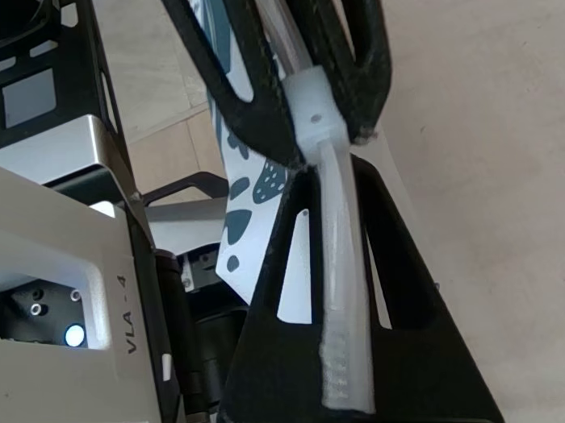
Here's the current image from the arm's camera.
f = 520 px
How much distance separates the camera from point (128,371)?
Approximately 37.4 cm.

What's the distance to point (135,231) from the camera position?
Approximately 45.3 cm.

What's the distance to point (452,258) from the camera position?
Approximately 19.3 cm.

Is point (113,16) farther from the camera than point (130,384), or is it the other way around?
Point (113,16).

Can you tell how far point (211,163) is from the camera?
Approximately 116.4 cm.

